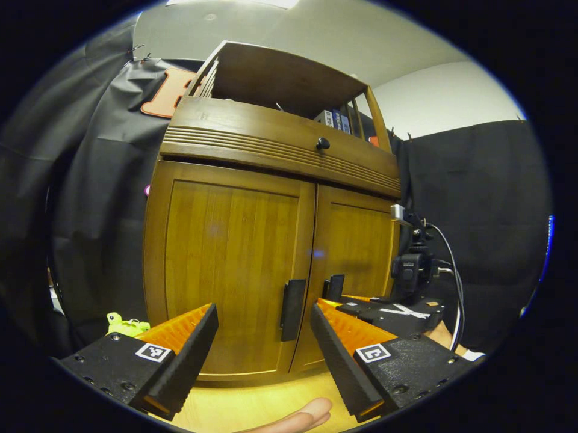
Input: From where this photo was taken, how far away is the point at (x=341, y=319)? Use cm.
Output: 11.5
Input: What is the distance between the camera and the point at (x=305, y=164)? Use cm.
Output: 32.5
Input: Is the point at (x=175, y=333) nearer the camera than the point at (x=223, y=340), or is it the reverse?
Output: point at (x=175, y=333)
